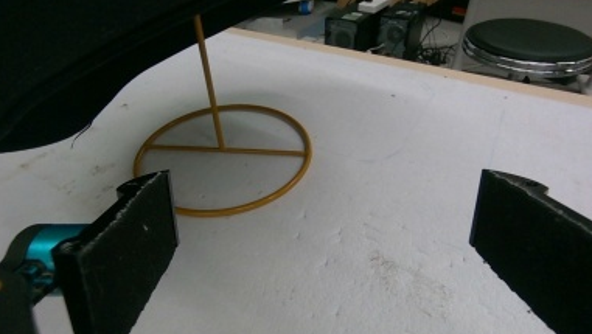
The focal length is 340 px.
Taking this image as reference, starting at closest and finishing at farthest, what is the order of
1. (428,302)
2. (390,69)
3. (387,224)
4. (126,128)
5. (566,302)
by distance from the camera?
1. (566,302)
2. (428,302)
3. (387,224)
4. (126,128)
5. (390,69)

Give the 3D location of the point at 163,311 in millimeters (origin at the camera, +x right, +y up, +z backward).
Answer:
(-76, -83, -191)

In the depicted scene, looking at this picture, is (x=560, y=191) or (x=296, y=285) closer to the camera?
(x=296, y=285)

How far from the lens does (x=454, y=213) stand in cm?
24.4

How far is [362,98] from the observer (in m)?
0.377

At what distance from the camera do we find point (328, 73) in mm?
429

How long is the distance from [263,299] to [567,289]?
15.8 cm

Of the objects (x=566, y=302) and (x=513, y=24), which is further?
(x=513, y=24)

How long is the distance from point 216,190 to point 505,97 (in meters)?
0.324

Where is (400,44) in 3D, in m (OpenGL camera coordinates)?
(0.496, 0.586, -1.621)

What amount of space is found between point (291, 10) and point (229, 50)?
8.197 feet

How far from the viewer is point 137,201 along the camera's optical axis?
71 millimetres

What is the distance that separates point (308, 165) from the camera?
285 mm

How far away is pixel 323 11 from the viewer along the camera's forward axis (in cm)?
273.3

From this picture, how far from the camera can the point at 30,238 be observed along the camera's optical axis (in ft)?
0.224

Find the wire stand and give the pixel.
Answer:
(221,149)

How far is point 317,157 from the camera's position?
0.976 feet

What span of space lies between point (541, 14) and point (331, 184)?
1.707m
